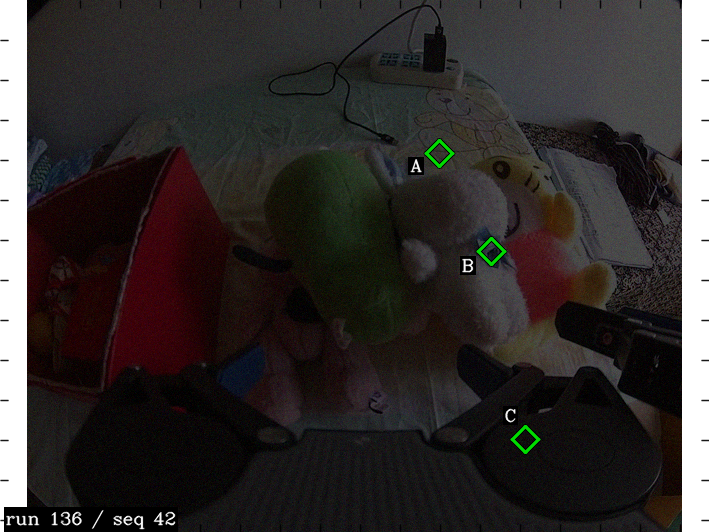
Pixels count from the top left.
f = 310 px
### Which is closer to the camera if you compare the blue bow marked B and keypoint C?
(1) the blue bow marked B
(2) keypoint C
2

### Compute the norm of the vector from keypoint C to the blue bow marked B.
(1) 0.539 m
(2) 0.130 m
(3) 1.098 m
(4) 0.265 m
2

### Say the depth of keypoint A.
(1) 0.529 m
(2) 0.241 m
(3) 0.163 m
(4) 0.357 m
4

